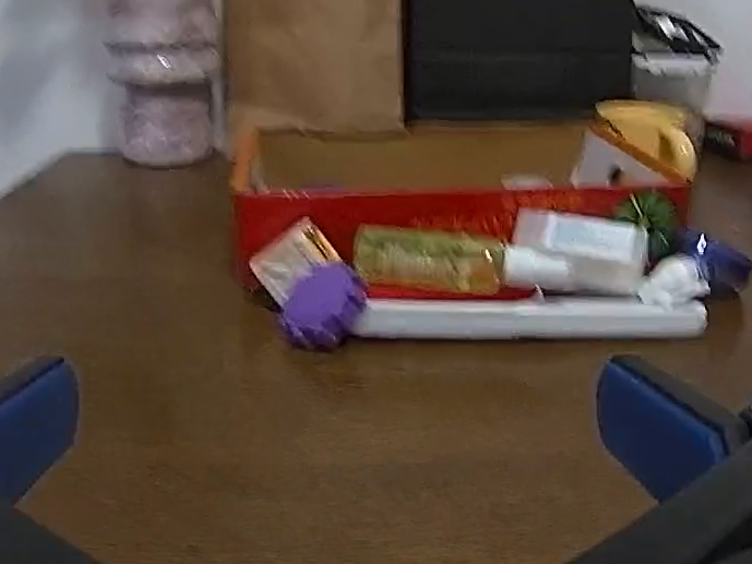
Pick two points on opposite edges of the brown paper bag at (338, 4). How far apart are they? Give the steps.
Physical size ≈ 20.8 cm
Opposite edges: (223, 6), (400, 4)
Apparent size = √((400 − 223)² + (6 − 4)²) = 177 px
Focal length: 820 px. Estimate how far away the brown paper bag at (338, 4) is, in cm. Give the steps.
Distance from the camera = focal length × physical size ÷ apparent size = 820 × 20.8 ÷ 177 = 96.4 cm
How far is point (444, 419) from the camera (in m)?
0.393
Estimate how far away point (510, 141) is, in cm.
77.2
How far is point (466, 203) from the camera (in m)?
0.550
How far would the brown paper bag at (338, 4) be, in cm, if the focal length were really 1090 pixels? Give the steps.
Distance from the camera = focal length × physical size ÷ apparent size = 1090 × 20.8 ÷ 177 = 128.1 cm
